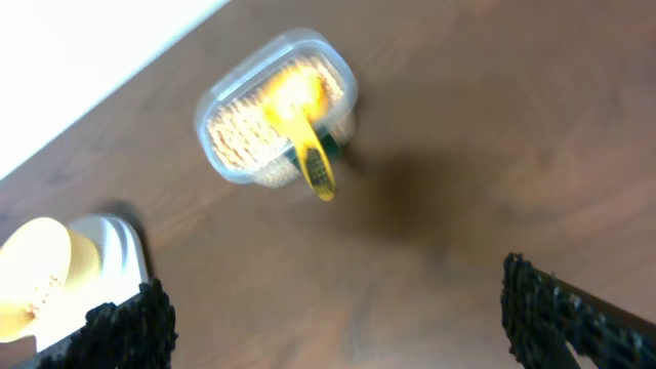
Question: Shift the hand to face the yellow scoop at (297, 100): how much over and up or down, in centimetres? Say it as you would aloud.
Answer: left by three centimetres, up by one centimetre

Question: How far left or right of the fingertips is the white scale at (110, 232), in centimetres? Say it as you would aloud.
Answer: left by twenty-five centimetres

